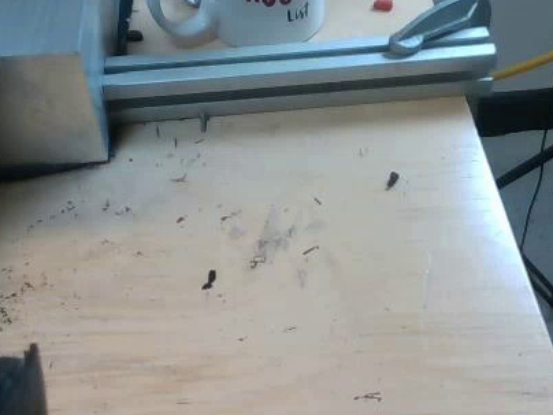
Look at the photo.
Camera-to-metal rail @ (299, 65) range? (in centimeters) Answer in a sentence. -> The metal rail @ (299, 65) sits about 50.9cm away.
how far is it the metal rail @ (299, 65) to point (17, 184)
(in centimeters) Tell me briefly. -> Around 18.0cm, point to point.
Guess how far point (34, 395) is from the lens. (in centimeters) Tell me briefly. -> Around 9.7cm.
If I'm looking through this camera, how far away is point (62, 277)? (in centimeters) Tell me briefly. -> Approximately 43.9cm.
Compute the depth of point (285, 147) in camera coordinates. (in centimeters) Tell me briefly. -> Close to 49.9cm.
